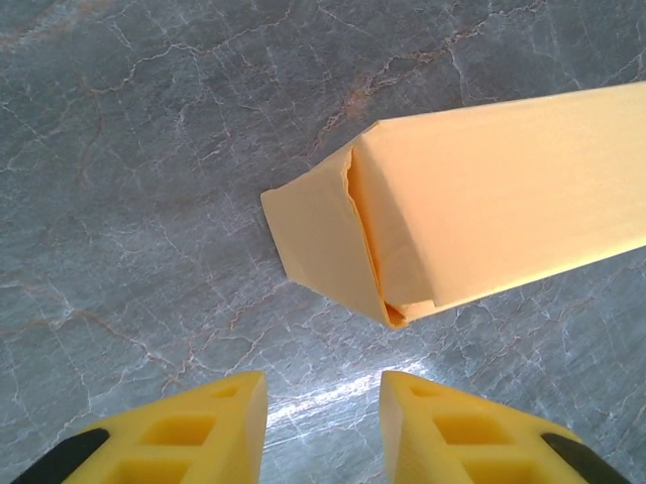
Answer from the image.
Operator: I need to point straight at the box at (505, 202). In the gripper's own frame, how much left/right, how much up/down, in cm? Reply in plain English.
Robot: The sideways and vertical offset from the gripper's axis to the box at (505, 202) is 4.1cm right and 4.1cm up.
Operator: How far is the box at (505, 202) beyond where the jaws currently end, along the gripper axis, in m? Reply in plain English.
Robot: Moving straight along its axis, the tool tip reaches the level of the box at (505, 202) after 0.017m.
